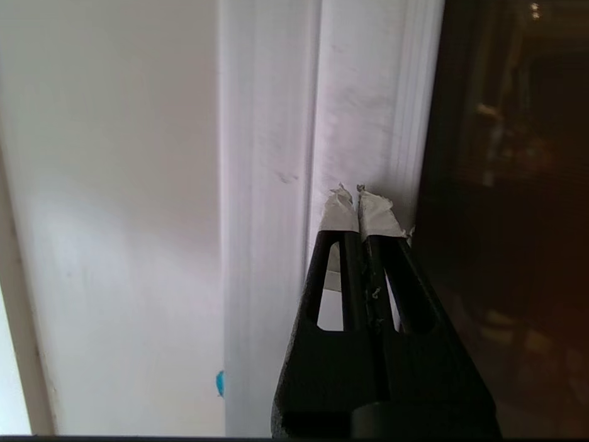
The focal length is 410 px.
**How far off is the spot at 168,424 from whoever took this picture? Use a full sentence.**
Measured from the camera, the spot at 168,424 is 58.8cm away.

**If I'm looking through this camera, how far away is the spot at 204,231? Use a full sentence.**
From the viewpoint of this photo, the spot at 204,231 is 42.3cm away.

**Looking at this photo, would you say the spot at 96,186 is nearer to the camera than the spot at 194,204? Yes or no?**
No

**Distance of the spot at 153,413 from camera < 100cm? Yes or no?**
Yes

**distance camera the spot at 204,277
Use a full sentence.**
In camera coordinates, the spot at 204,277 has a depth of 44.0cm.

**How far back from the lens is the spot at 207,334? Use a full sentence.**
From where the picture was taken, the spot at 207,334 is about 47.5cm away.

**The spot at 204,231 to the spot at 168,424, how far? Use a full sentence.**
The actual distance between the spot at 204,231 and the spot at 168,424 is close to 33.5cm.

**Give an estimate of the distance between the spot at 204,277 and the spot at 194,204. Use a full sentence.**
As the crow flies, the spot at 204,277 to the spot at 194,204 is 8.0cm.

